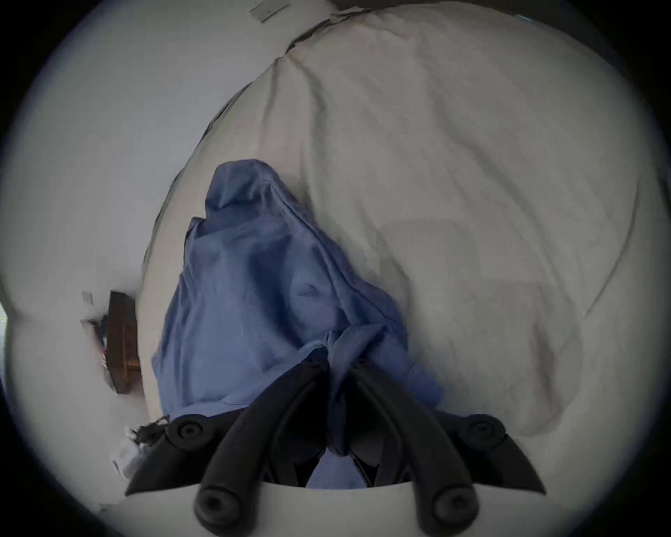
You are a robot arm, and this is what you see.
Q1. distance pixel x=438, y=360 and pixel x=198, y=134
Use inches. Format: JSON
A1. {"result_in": 44.6}

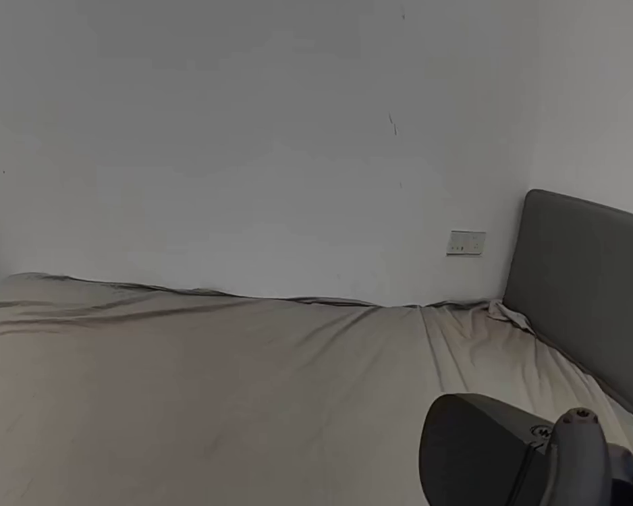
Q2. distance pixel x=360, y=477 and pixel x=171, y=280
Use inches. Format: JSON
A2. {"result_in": 36.1}

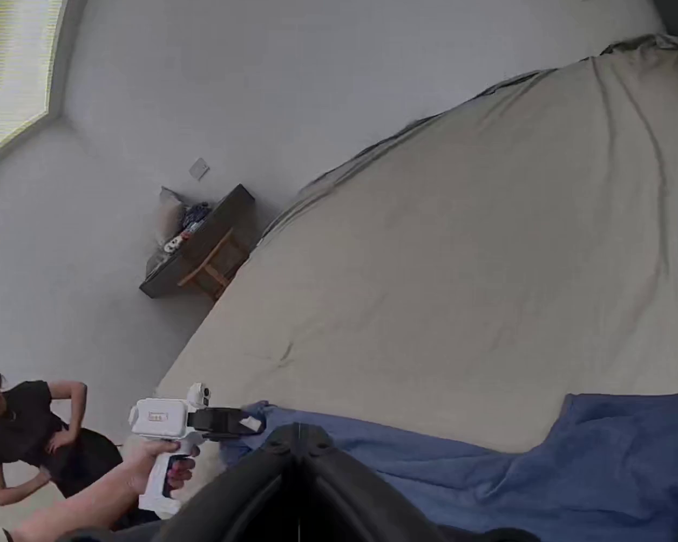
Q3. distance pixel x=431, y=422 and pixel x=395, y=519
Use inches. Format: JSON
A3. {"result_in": 11.7}

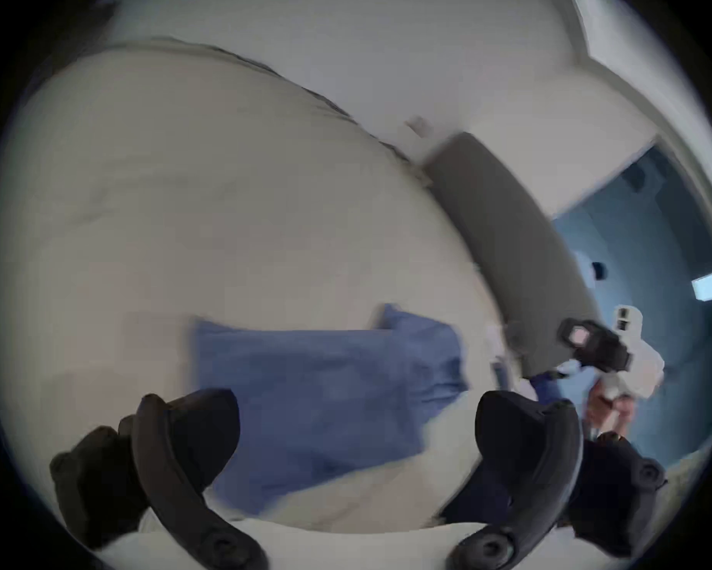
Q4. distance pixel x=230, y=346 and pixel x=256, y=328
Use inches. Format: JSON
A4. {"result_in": 1.1}

